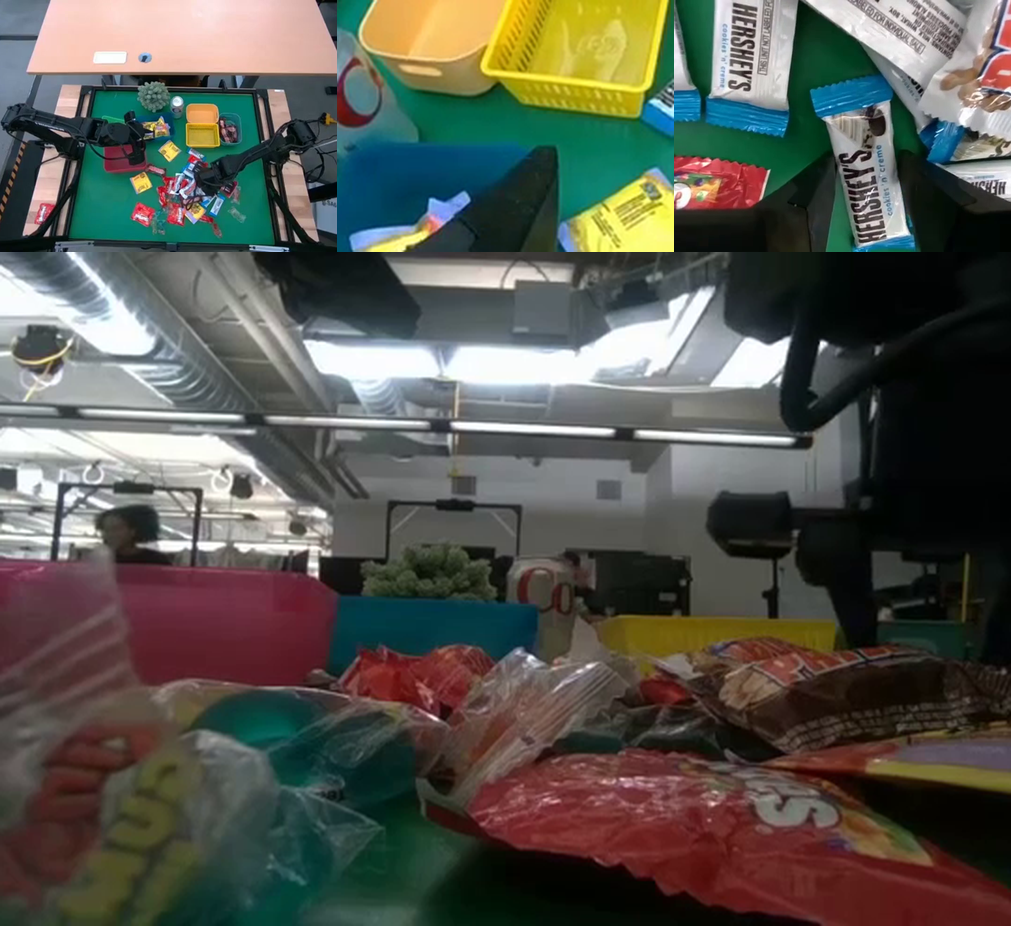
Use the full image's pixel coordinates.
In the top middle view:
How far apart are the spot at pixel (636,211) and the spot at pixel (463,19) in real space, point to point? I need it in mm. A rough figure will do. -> Roughly 227 mm
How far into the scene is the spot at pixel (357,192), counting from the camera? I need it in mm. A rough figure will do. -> Roughly 350 mm
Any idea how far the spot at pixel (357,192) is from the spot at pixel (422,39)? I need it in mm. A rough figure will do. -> Roughly 168 mm
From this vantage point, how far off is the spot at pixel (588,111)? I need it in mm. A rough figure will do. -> Roughly 388 mm
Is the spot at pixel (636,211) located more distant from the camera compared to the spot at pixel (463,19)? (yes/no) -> No
